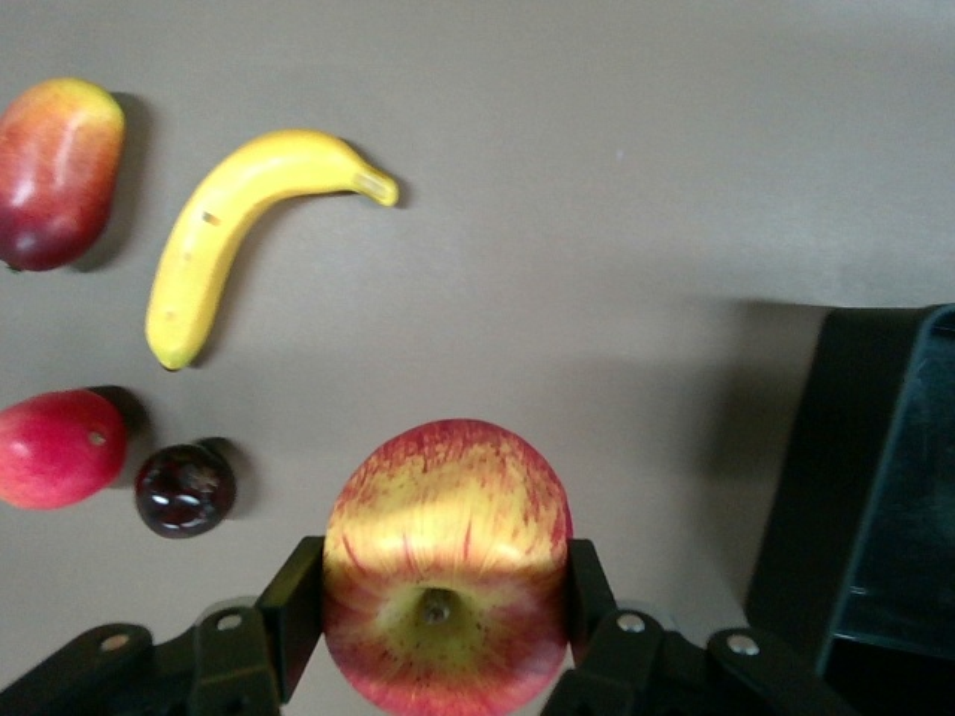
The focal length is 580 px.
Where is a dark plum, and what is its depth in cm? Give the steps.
Pixel: (187, 481)
Opposite edges: (185, 443), (185, 537)
Size in the image = 537 - 443 = 94 px
Actual size ≈ 5.9 cm
Distance from the camera = focal length × actual size / size in the image = 580 × 5.9 / 94 = 36.4 cm
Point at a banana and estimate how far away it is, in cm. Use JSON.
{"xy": [287, 163], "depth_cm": 33.4}
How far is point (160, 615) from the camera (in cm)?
43.2
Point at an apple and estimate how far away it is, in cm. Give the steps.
Pixel: (449, 530)
Opposite edges: (324, 564), (564, 570)
Size in the image = √((564 - 324)² + (570 - 564)²) = 240 px
Actual size ≈ 5.7 cm
Distance from the camera = focal length × actual size / size in the image = 580 × 5.7 / 240 = 13.8 cm
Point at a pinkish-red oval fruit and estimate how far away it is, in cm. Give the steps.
Pixel: (64, 436)
Opposite edges: (63, 391), (63, 506)
Size in the image = 506 - 391 = 115 px
Actual size ≈ 7.2 cm
Distance from the camera = focal length × actual size / size in the image = 580 × 7.2 / 115 = 36.3 cm
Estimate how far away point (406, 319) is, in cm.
38.0
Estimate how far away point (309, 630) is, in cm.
14.0
